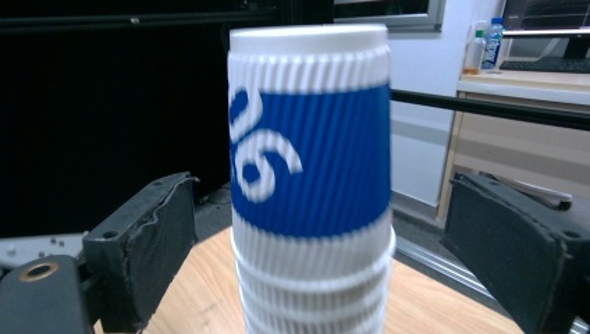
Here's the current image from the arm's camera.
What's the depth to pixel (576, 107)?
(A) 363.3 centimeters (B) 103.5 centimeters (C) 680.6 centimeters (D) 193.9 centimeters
(B) 103.5 centimeters
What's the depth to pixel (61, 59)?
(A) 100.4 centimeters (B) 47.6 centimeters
(A) 100.4 centimeters
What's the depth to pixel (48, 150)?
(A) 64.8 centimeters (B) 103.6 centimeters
(B) 103.6 centimeters
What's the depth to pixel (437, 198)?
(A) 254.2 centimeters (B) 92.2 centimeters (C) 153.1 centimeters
(C) 153.1 centimeters
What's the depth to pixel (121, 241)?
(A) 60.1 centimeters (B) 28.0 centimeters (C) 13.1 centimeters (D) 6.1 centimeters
(D) 6.1 centimeters
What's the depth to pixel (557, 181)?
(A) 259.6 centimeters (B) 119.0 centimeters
(B) 119.0 centimeters
